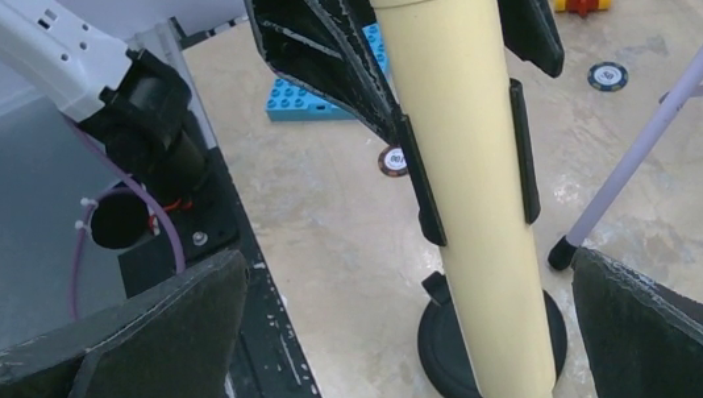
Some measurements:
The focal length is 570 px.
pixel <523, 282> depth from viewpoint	19 centimeters
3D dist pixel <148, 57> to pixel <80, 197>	22 centimeters
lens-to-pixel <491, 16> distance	15 centimeters
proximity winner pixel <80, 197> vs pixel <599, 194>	pixel <599, 194>
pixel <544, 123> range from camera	55 centimeters
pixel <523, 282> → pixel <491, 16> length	9 centimeters
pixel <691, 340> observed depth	8 centimeters
